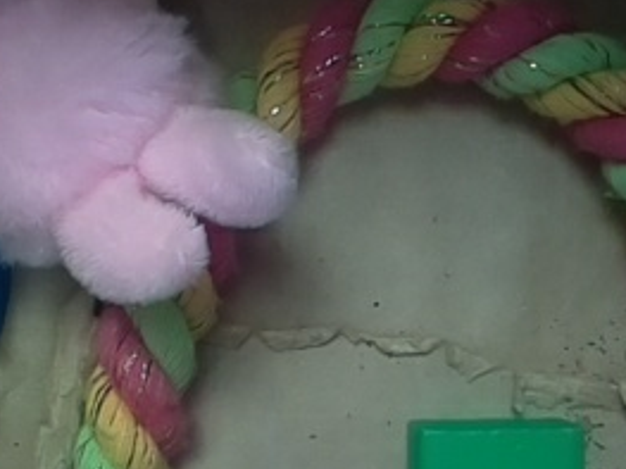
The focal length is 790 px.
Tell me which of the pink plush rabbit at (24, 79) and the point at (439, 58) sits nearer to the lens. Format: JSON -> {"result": "pink plush rabbit at (24, 79)"}
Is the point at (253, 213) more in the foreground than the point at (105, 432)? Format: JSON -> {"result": true}
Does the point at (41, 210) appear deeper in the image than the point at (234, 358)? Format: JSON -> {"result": false}
